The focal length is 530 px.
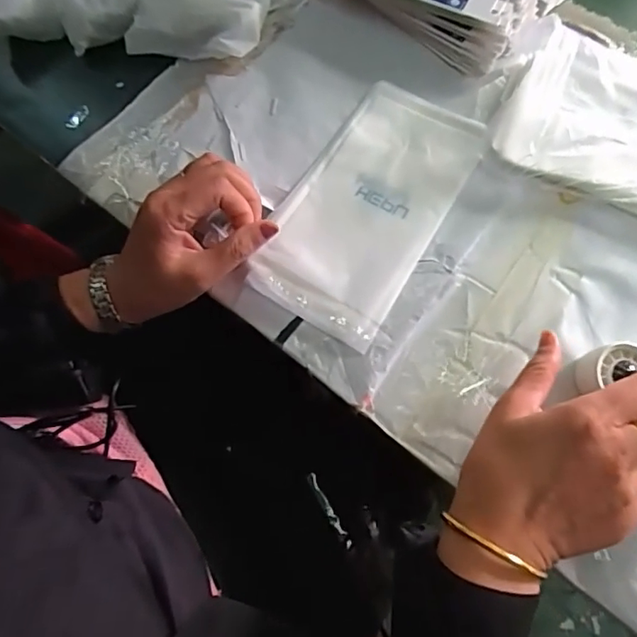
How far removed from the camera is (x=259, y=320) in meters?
0.421

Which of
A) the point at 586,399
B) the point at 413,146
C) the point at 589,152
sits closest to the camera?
the point at 586,399

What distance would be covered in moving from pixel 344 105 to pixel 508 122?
14.9 cm

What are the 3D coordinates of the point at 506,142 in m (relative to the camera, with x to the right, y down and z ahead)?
(0.155, -0.145, 0.412)

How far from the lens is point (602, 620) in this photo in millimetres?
964

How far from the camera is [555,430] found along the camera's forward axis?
0.958 ft

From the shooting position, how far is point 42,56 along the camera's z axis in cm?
53.1

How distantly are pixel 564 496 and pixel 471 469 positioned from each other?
0.053 m

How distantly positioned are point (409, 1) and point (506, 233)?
0.764 feet

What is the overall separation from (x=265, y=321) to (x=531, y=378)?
0.656 ft

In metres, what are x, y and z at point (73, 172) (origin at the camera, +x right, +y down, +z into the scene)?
(-0.215, -0.131, 0.485)

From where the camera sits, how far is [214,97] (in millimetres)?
481

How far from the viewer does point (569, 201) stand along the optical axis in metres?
0.411

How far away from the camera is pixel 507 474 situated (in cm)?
29.9

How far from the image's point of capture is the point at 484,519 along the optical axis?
29.5 centimetres

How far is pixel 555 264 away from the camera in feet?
1.328

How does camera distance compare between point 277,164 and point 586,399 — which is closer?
point 586,399

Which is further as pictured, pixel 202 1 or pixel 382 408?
pixel 202 1

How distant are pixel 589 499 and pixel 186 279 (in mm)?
291

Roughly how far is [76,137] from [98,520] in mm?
357

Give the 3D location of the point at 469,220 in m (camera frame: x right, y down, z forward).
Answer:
(0.125, -0.082, 0.422)

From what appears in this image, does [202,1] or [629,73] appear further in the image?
[202,1]

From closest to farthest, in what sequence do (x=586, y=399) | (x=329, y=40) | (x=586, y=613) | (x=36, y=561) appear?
1. (x=36, y=561)
2. (x=586, y=399)
3. (x=329, y=40)
4. (x=586, y=613)
